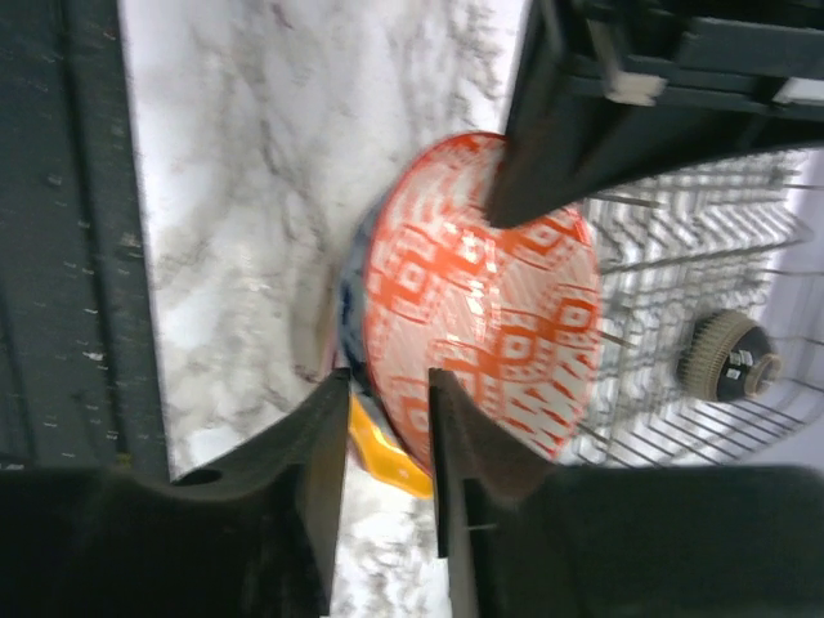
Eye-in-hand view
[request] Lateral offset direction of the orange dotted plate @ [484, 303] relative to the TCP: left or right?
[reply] right
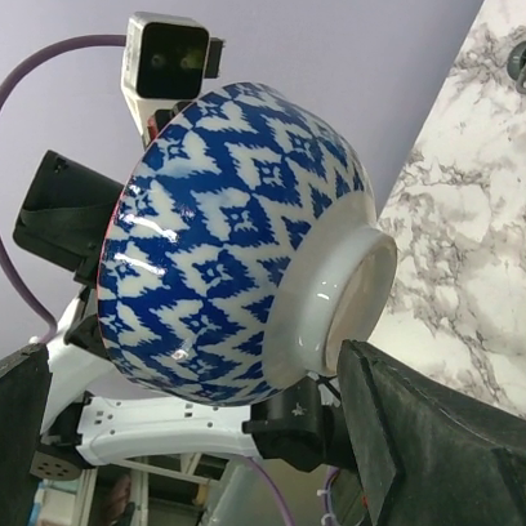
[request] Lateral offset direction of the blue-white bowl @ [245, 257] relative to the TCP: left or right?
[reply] right
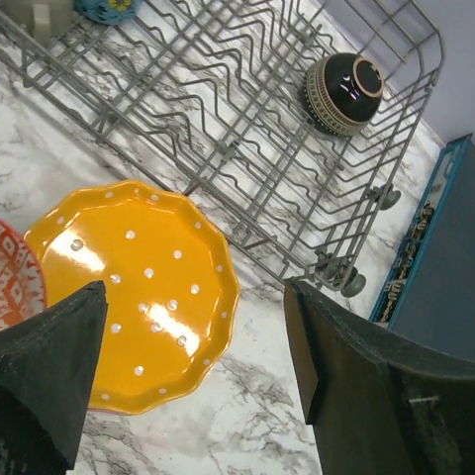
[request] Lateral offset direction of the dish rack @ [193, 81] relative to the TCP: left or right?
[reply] left
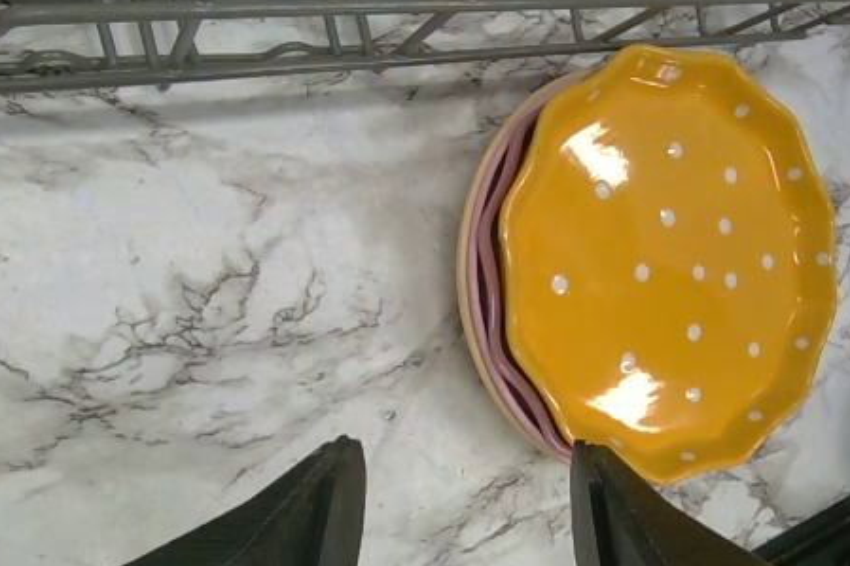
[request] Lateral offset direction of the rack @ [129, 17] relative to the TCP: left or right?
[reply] left
